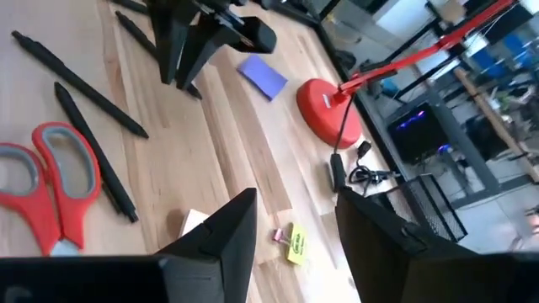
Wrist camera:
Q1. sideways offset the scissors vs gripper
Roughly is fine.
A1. Left by 6 in

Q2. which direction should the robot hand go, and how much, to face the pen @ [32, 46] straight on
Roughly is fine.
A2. Left by 9 in and up by 2 in

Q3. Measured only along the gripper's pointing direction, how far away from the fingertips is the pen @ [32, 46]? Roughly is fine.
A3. About 7 in

